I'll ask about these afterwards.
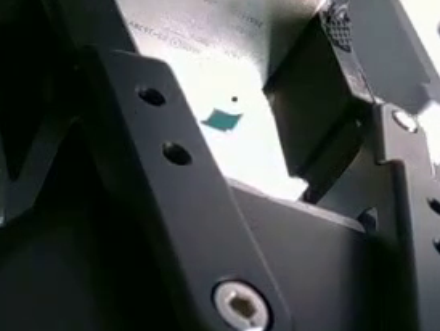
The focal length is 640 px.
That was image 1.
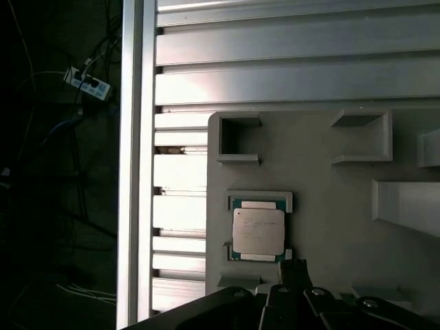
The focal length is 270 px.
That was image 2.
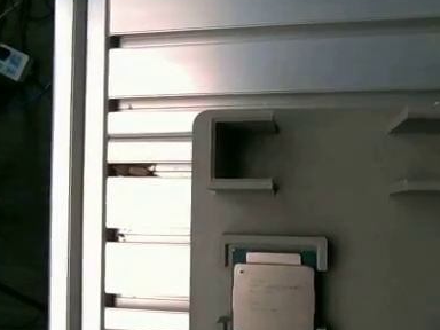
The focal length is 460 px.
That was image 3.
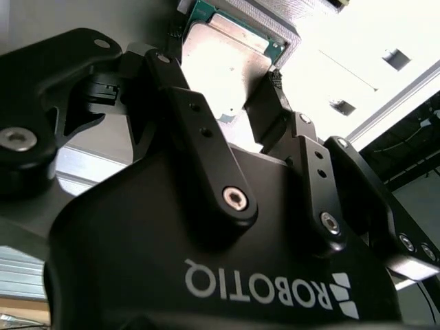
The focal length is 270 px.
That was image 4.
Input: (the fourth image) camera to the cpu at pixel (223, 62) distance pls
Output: 5.5 inches
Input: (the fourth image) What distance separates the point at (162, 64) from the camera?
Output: 4.2 inches
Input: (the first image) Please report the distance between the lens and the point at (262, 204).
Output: 3.8 inches
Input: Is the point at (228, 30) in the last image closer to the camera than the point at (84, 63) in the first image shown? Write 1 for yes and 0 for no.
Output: 0
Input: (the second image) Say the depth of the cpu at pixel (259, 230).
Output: 8.7 inches
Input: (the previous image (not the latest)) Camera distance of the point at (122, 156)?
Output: 10.6 inches
